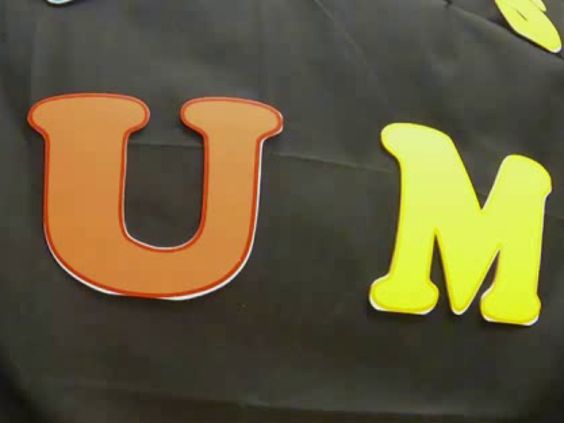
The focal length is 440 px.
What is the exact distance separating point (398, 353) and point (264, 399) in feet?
0.65

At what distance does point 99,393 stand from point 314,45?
0.60m

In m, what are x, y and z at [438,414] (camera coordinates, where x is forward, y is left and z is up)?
(0.567, -0.271, -0.307)

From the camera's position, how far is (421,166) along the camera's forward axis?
560 mm

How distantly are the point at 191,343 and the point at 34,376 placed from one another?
0.22 m

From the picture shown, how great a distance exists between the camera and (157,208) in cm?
50.0

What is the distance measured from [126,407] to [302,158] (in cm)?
42.3

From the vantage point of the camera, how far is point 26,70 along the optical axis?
472mm

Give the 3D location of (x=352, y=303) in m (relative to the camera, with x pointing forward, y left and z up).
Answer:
(0.538, -0.094, -0.124)

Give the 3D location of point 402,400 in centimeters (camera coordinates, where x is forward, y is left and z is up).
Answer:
(55.3, -19.6, -27.7)

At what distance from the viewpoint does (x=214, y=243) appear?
508 mm

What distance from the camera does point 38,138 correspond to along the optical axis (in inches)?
18.79

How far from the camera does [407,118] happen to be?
56.0 centimetres

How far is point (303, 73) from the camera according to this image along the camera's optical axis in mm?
539

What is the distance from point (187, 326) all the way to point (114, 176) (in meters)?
0.23

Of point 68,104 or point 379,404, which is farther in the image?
point 379,404

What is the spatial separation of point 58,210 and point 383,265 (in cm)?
41.5

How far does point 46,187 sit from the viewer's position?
472mm

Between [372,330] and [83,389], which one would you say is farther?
[372,330]

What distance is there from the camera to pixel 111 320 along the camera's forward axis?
0.47m
